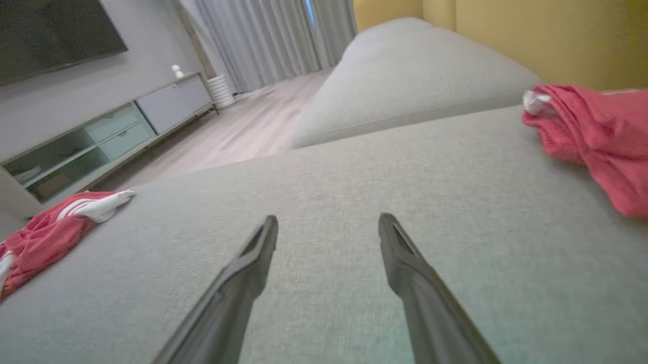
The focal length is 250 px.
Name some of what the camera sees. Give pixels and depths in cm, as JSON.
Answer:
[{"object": "low cabinet", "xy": [102, 136], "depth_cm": 175.4}]

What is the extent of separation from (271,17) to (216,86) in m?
1.145

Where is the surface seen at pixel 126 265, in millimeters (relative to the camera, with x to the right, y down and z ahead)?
(-221, 71, 274)

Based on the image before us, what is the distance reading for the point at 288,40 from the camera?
3.262 metres

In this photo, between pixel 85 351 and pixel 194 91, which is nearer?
pixel 85 351

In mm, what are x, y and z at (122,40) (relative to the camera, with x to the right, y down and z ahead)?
(-1825, -1472, 2170)

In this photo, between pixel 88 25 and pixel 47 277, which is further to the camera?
pixel 88 25

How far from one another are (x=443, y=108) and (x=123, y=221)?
59.3cm

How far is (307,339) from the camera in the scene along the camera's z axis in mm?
152

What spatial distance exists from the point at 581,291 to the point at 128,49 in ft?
10.503

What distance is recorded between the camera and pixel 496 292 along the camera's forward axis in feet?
0.461

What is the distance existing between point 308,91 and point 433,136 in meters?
2.438

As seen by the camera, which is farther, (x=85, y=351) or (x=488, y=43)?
(x=488, y=43)

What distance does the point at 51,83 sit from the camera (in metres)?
1.753

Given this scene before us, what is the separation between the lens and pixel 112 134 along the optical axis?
1821 mm

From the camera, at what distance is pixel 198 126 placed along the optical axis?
277.6 centimetres

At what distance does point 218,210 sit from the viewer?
0.995ft

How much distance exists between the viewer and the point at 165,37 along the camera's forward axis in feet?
8.861
